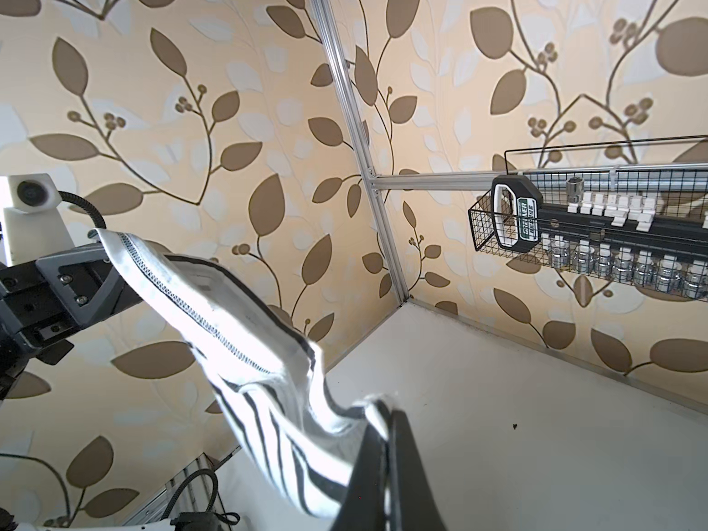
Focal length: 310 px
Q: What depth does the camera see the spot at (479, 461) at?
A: Approximately 0.574 meters.
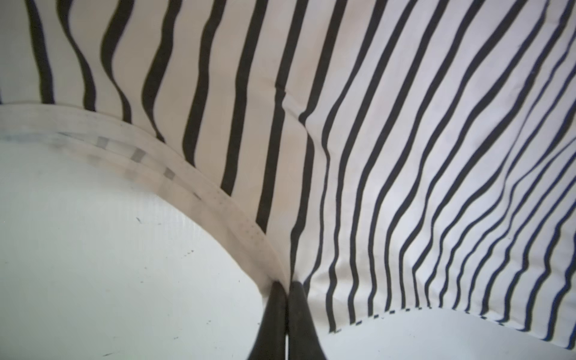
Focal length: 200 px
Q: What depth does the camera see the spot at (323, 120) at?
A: Approximately 0.118 meters.
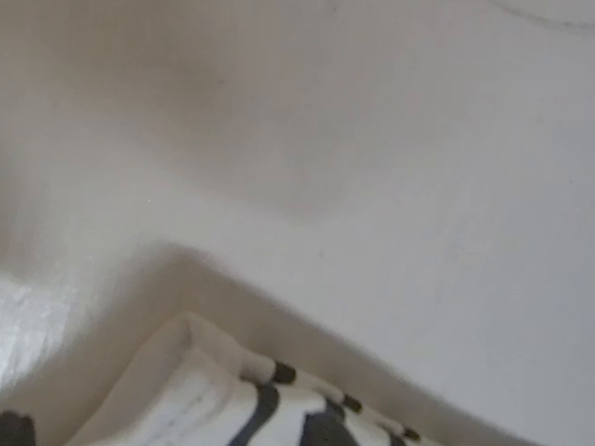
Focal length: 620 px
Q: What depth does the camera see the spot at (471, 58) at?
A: Approximately 0.130 meters.
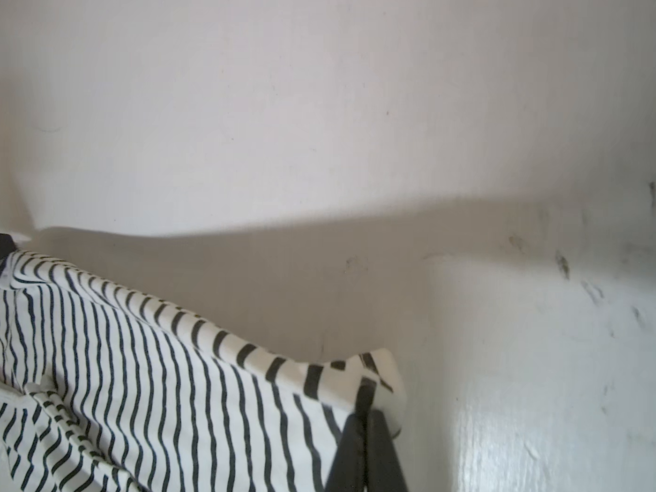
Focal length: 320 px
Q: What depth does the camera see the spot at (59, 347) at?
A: Approximately 0.309 meters.
